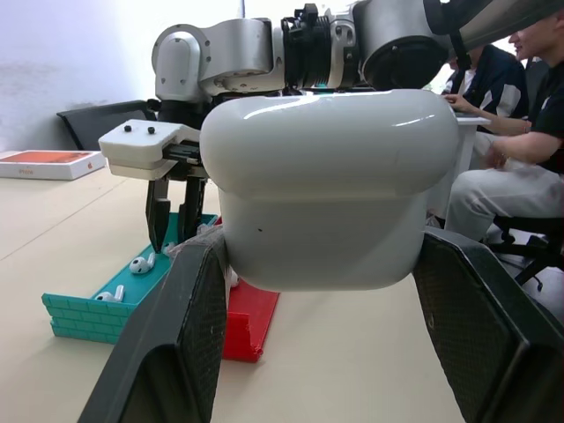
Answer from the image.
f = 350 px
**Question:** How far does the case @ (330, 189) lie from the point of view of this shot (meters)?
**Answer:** Roughly 0.075m from the viewpoint.

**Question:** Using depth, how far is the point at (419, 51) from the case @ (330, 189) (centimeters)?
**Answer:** Roughly 26.1cm.

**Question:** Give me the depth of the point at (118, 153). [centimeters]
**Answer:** Looks like 25.0cm.

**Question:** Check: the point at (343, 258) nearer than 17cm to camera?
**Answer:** yep

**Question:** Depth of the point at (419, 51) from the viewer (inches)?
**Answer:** About 11.0in from the camera.

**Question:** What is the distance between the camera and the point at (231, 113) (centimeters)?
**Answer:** I'd estimate 7.3cm.

